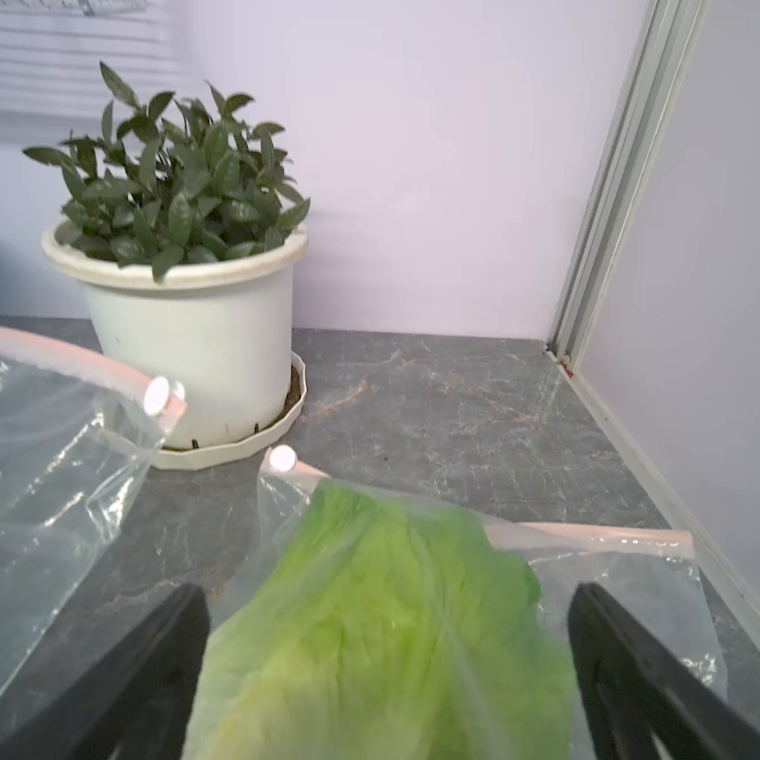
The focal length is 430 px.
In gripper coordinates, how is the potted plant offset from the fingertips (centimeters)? Left 12.2 cm, up 4.1 cm, forward 18.7 cm
